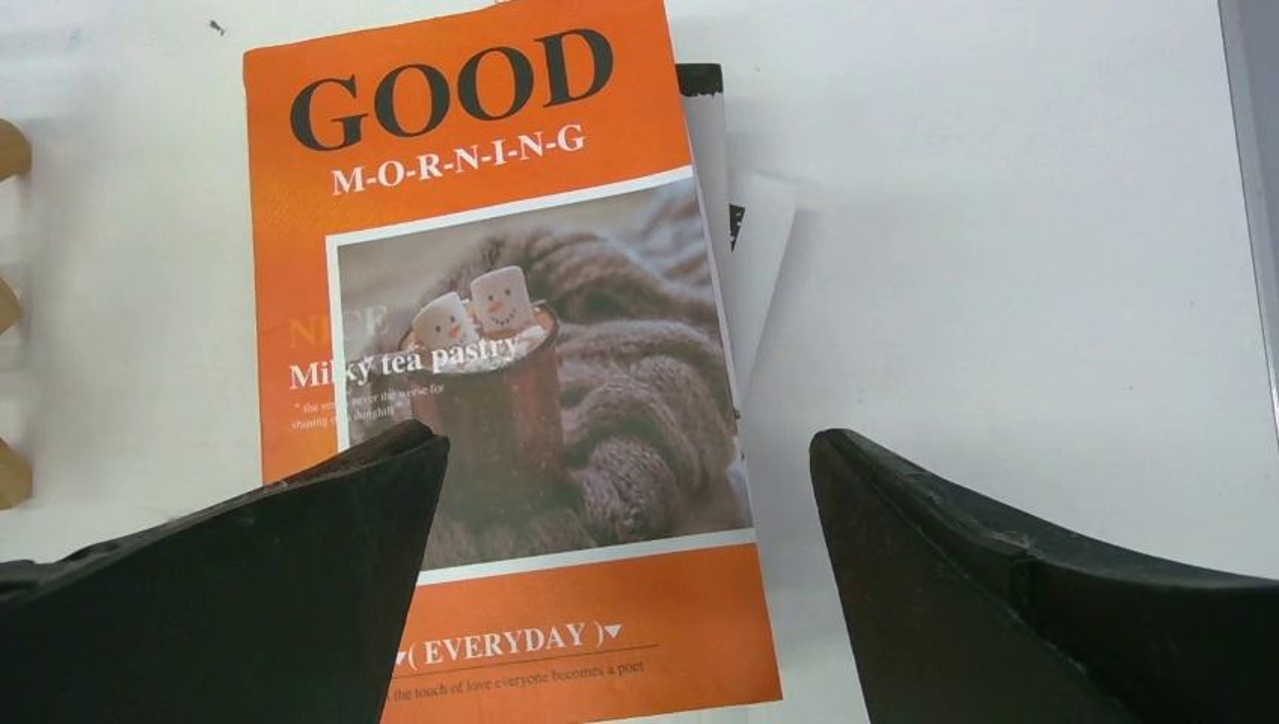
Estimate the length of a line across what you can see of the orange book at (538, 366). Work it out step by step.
Physical span ≈ 17.2 cm
Opposite edges: (261, 409), (725, 338)
Apparent span = √((725 - 261)² + (409 - 338)²) = 469 px
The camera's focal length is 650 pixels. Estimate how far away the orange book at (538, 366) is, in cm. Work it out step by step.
Distance from the camera = focal length · physical span / apparent span = 650 · 17.2 / 469 = 23.8 cm
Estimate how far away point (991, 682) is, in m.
0.078
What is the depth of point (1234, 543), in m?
0.319
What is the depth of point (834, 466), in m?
0.136
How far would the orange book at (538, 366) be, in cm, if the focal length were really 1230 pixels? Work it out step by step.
Distance from the camera = focal length · physical span / apparent span = 1230 · 17.2 / 469 = 45.1 cm
